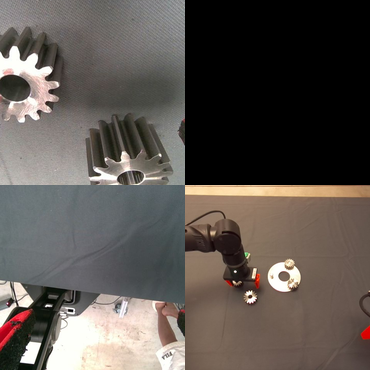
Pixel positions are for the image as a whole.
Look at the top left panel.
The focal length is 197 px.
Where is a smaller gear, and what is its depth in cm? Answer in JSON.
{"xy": [129, 161], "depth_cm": 10.0}
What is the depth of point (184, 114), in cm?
12.7
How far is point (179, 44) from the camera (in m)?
0.103
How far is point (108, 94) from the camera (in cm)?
11.9
